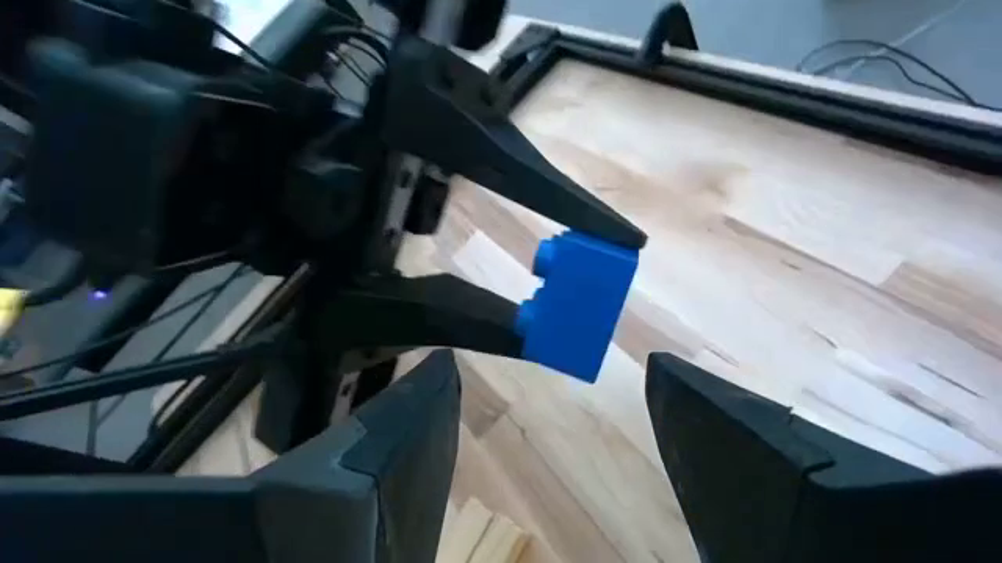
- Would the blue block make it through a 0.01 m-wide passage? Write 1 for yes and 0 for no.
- 0
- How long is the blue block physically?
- ~0.033 m
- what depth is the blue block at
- ~0.121 m
